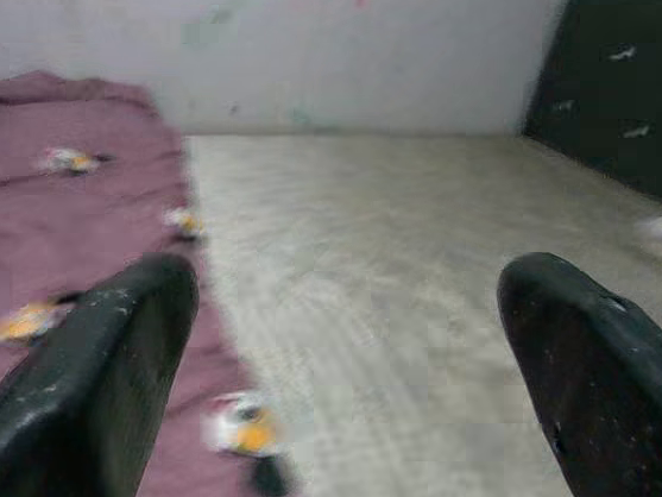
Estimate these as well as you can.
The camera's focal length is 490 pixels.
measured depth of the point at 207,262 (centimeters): 80.1
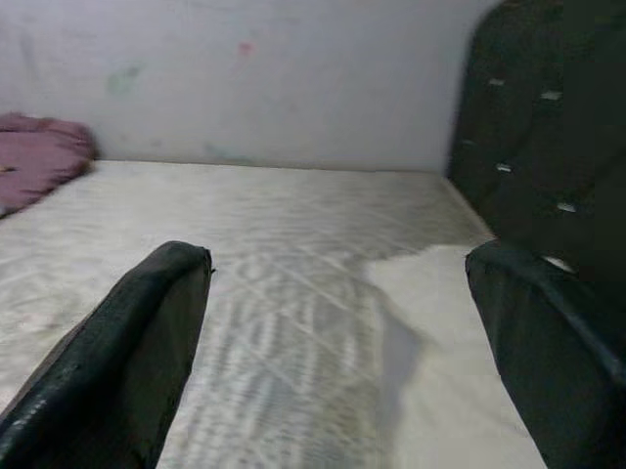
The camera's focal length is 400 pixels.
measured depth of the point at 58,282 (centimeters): 75.4
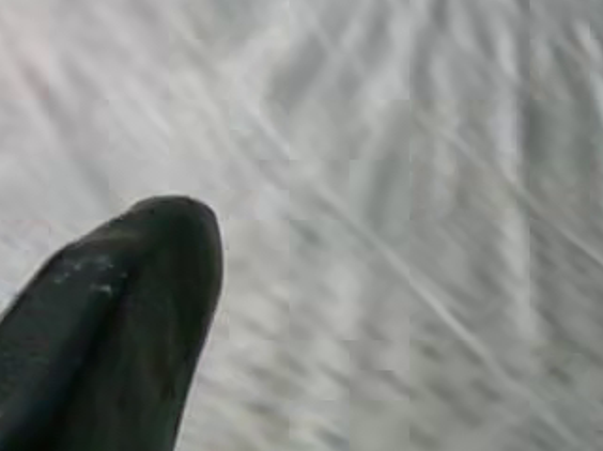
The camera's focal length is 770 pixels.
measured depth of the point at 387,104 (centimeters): 45.1
